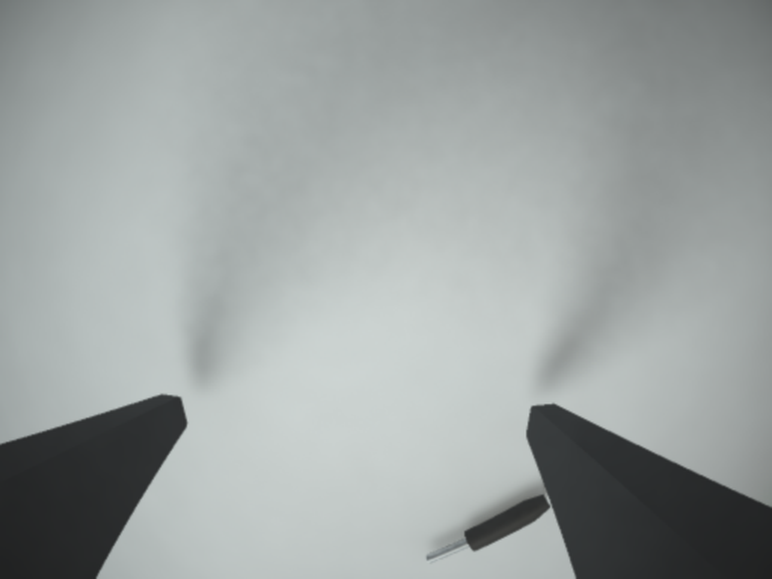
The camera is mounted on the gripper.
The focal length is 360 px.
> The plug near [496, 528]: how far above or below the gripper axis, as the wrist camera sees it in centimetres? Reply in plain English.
Should be 4.6 centimeters down.
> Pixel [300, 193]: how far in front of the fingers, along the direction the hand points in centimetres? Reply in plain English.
That'd be 1.1 centimeters.
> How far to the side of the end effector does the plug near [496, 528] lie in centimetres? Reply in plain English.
4.9 centimeters right or so.
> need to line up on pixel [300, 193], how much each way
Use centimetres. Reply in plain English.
I'd say 1.2 centimeters left and 6.1 centimeters up.
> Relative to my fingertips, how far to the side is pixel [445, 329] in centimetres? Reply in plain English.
Looks like 2.7 centimeters right.
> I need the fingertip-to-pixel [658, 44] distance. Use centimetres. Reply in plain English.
Estimated at 15.9 centimeters.
